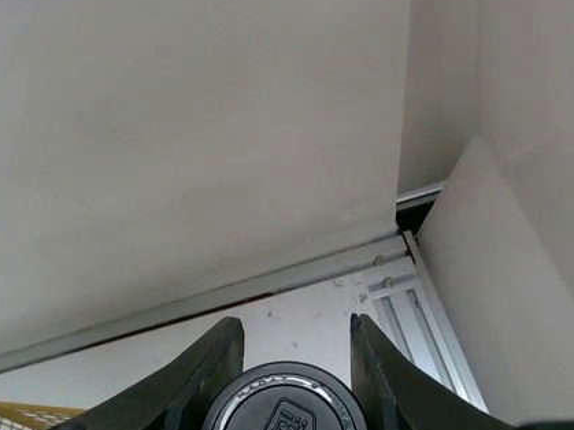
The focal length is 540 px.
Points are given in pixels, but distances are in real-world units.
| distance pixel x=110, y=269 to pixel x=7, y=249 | 9.5 cm |
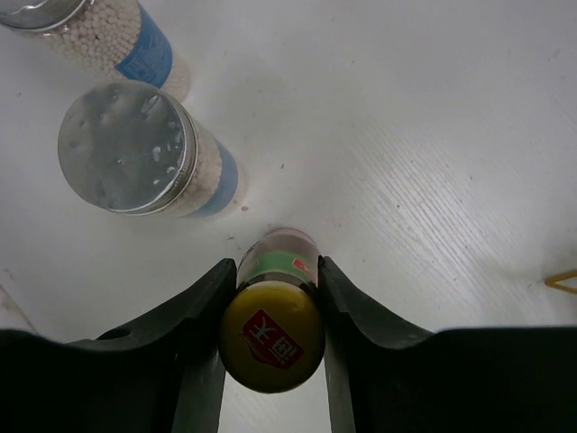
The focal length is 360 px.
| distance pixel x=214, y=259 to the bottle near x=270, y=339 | 20.3 cm |
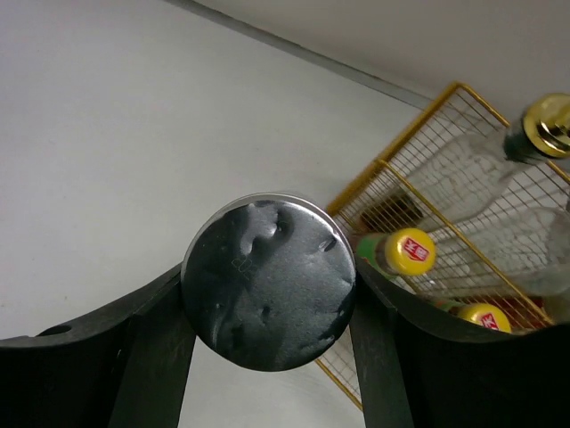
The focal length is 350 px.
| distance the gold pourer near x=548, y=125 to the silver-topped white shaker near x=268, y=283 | 17.4 cm |
